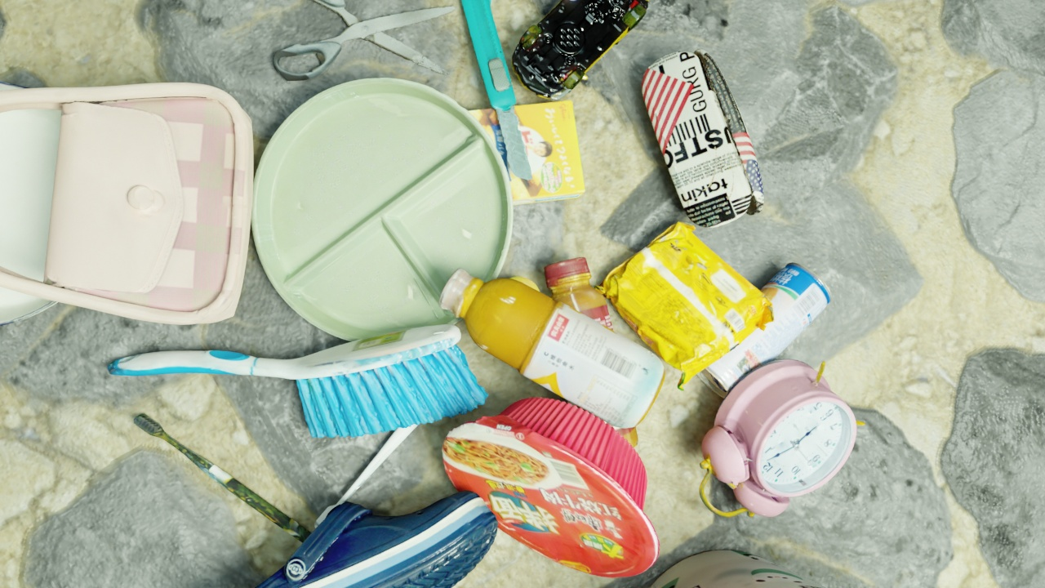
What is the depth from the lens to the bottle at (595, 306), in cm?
67.2
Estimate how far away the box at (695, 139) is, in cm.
69.6
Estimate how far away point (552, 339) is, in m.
0.576
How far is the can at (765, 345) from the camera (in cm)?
69.3
